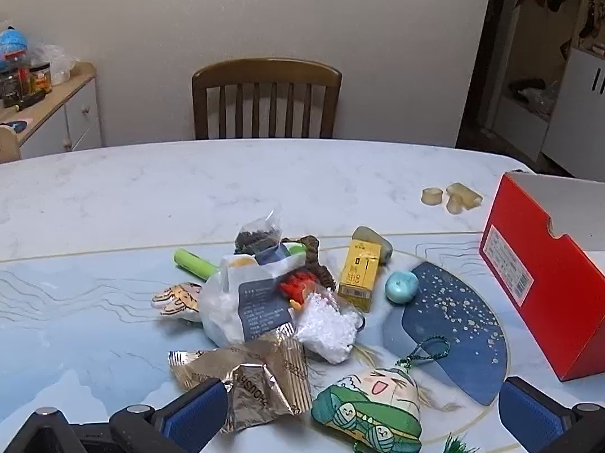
Looking from the camera, where would a wedge on the green stuffed charm stop it from drifting sideways into the crumpled foil packet seen at (250, 379), right or left?
A: right
B: left
B
If a gripper meant to grasp the leftmost of the green stuffed charm or the crumpled foil packet seen at (250, 379) in the image slipped onto the other one, which did it end up grasping?
A: the crumpled foil packet
B: the green stuffed charm
B
With x growing to the right, is centre_x minus the green tube's x less than zero?
A: no
B: yes
A
With focus locked on the light blue stone, does the crumpled foil packet seen at (250, 379) sit behind the focus or in front of the focus?
A: in front of the focus
B: behind the focus
A
If the robot pushed the green tube sideways toward the light blue stone, would it push to the right or left, as seen by the camera?
A: left
B: right
B
If both were the same real size, which would look smaller in the photo: the green stuffed charm or the light blue stone?
A: the light blue stone
B: the green stuffed charm
A
